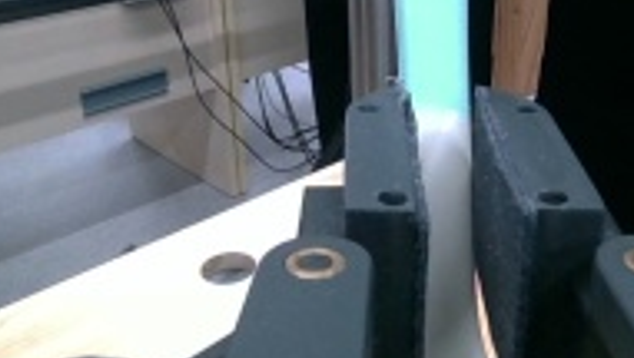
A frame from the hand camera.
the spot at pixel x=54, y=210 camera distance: 1.95 m
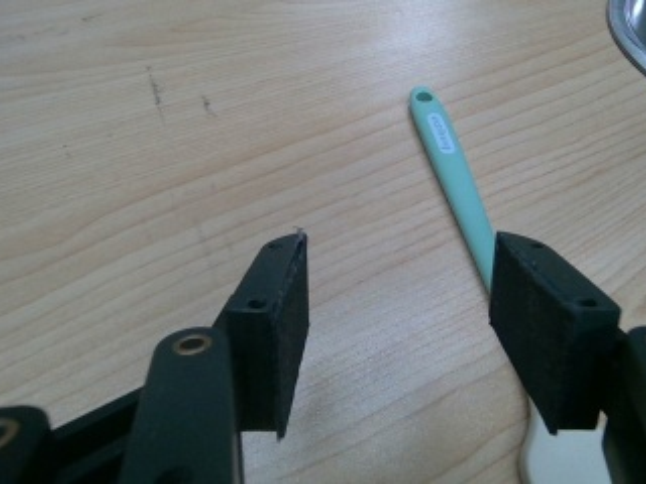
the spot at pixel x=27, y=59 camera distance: 0.24 m
